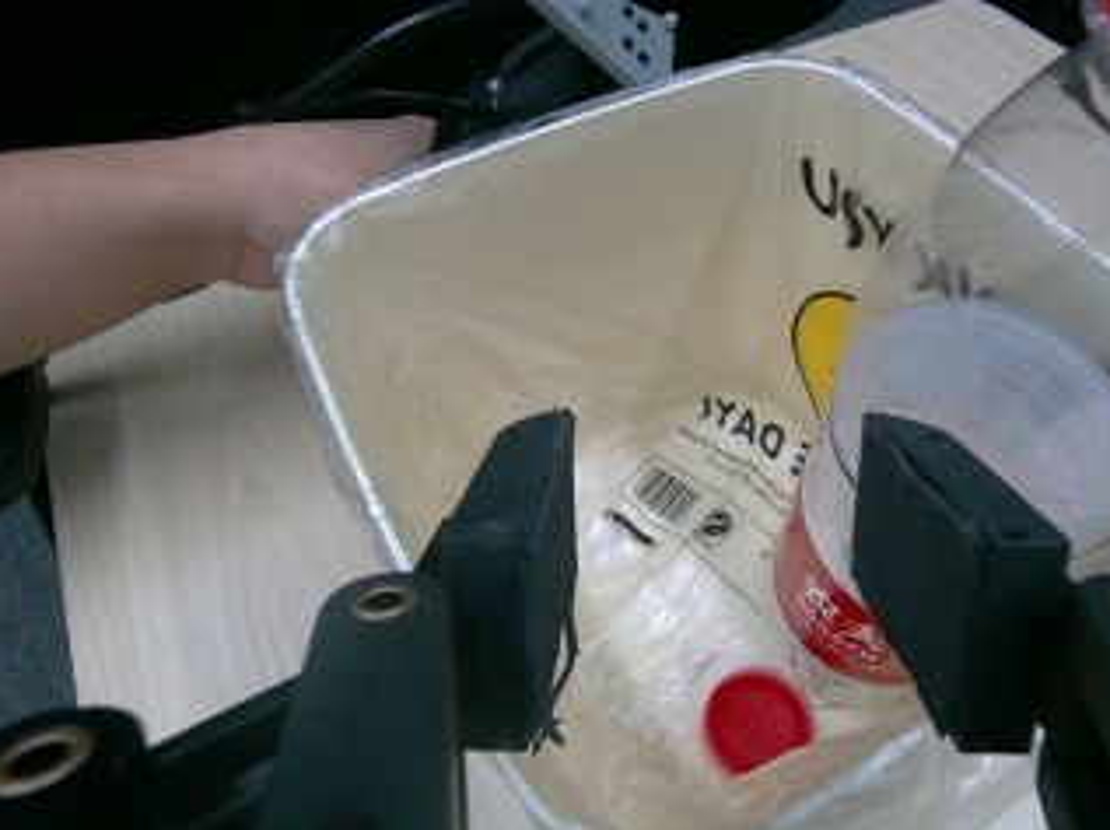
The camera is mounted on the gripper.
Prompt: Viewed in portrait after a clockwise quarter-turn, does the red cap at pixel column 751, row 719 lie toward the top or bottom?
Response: Bottom.

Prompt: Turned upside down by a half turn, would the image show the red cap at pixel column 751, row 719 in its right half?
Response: No.

